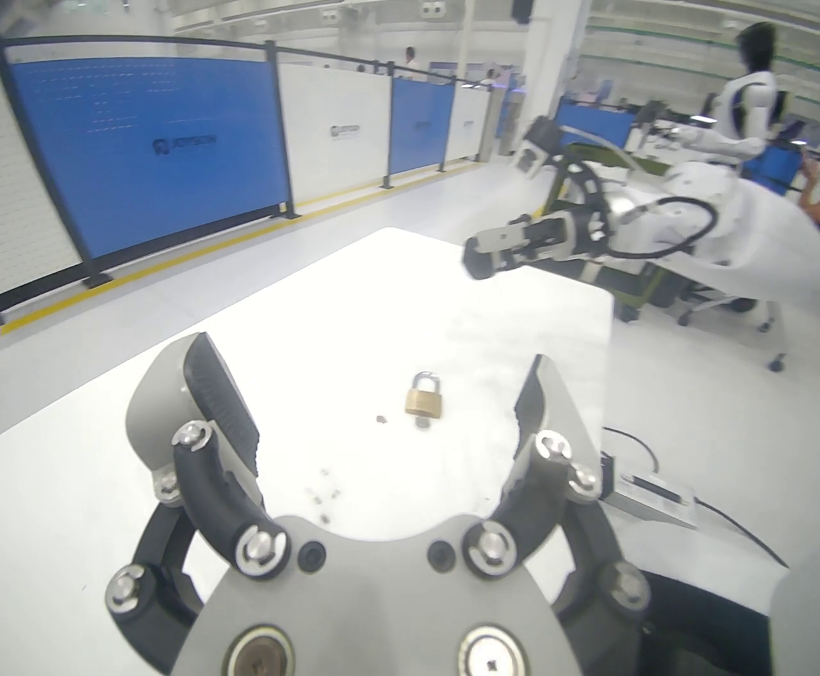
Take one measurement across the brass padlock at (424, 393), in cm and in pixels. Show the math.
Actual size: about 4.3 cm
Endpoints: (408, 391), (441, 396)
Size in the image = sqrt((441 - 408)^2 + (396 - 391)^2) = 33 px
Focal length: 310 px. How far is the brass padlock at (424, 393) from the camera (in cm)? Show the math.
Depth = focal length * actual size / size in the image = 310 * 4.3 / 33 = 40.4 cm
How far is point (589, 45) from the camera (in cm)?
365.6
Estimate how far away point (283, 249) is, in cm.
216.7
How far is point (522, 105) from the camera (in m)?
4.135
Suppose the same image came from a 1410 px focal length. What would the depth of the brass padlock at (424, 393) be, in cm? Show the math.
Depth = focal length * actual size / size in the image = 1410 * 4.3 / 33 = 183.7 cm
